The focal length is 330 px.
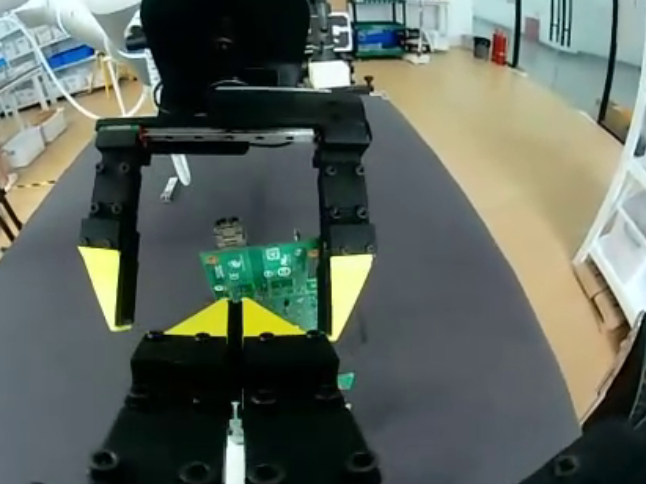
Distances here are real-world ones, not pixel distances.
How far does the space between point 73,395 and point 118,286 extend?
215 mm

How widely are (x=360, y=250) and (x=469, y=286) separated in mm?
233

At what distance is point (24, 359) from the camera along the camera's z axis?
0.764 feet

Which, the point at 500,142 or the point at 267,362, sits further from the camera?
the point at 500,142

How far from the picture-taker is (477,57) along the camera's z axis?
3533mm

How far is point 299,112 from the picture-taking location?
140 mm

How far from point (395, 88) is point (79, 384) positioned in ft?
9.879

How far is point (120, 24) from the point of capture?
0.194 m

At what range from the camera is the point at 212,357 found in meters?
0.077

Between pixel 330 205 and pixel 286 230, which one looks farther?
pixel 286 230

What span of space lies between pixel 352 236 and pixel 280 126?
5.8 cm

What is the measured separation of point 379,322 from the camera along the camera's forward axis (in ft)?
0.985

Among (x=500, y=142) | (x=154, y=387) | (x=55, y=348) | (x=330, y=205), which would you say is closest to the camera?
(x=154, y=387)

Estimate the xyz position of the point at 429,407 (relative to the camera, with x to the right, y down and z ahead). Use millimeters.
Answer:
(93, 136, 238)

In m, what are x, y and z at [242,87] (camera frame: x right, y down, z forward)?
(-0.035, -0.070, 0.135)

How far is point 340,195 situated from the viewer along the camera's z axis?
0.470ft

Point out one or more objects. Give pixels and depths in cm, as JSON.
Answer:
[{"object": "card", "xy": [269, 269], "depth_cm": 18.0}]

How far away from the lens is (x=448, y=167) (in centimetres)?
179.0
